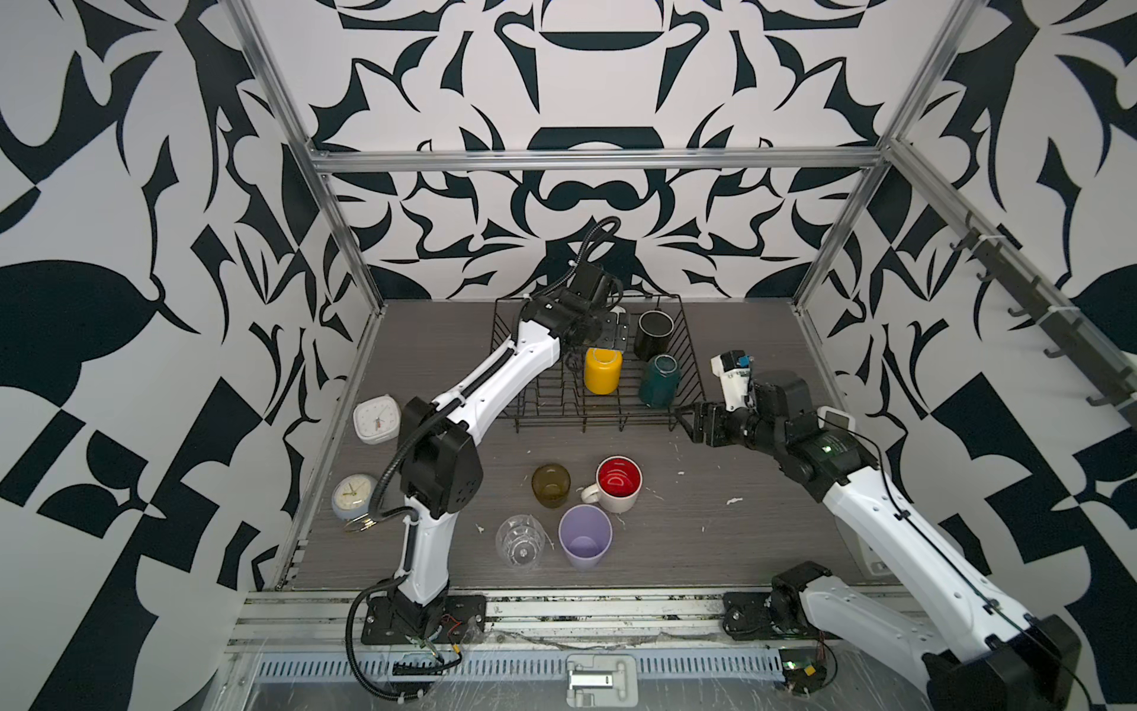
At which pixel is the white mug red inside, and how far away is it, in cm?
(619, 482), 89.6 cm
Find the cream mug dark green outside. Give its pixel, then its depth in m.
(662, 371), 0.921 m
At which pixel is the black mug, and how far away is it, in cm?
(655, 328), 101.8 cm
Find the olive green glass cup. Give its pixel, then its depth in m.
(551, 484), 0.895 m
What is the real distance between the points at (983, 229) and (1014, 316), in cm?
16.6
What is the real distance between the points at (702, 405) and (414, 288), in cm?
87.3
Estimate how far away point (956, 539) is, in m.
0.783
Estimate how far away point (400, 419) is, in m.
0.518
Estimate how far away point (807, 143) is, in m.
0.946
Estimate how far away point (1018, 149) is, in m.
0.713
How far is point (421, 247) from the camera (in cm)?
114.6
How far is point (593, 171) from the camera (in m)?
0.994
